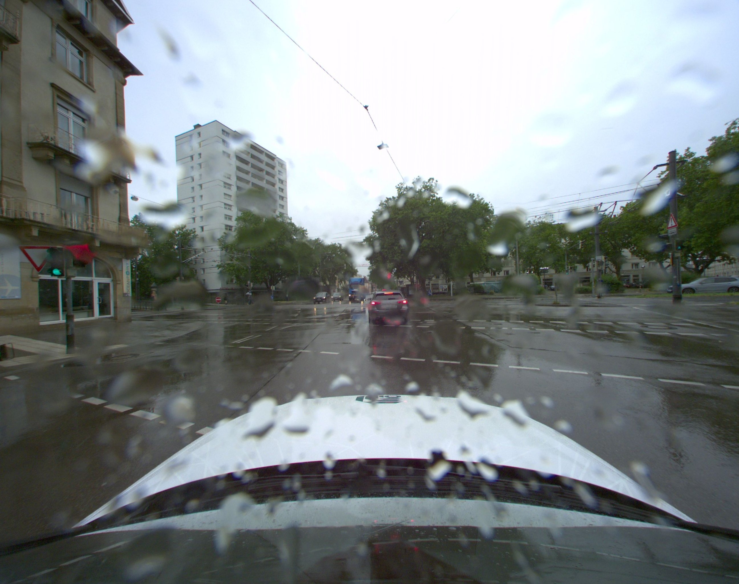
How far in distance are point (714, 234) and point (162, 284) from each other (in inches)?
3890

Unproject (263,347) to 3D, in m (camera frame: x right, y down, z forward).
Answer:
(-3.14, 1.59, 7.82)

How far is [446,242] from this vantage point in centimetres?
4319

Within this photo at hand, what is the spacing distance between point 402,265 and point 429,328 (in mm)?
55677

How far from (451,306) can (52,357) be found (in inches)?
737

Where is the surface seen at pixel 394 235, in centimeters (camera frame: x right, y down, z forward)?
(307, -852, 4316)

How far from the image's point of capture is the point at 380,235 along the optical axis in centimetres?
4720

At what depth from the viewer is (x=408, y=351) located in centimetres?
1095

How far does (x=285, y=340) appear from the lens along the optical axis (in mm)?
8790

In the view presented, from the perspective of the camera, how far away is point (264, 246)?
5799 cm

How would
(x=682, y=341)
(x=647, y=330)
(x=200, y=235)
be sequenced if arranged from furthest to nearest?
1. (x=200, y=235)
2. (x=647, y=330)
3. (x=682, y=341)

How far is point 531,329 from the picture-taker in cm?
916

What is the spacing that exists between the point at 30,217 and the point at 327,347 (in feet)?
48.2

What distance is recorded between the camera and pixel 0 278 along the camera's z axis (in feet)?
35.6

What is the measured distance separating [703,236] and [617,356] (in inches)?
1747

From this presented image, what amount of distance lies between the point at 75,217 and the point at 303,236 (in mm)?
56245

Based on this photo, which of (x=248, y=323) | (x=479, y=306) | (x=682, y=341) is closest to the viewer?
(x=682, y=341)

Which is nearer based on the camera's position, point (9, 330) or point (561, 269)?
point (9, 330)

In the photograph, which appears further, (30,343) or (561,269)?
(561,269)

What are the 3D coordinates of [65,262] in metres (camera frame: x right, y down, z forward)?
(-9.05, -0.80, 8.10)

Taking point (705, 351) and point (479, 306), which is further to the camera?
point (479, 306)

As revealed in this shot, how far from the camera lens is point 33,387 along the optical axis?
11.6 metres

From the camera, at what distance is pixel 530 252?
5981 centimetres
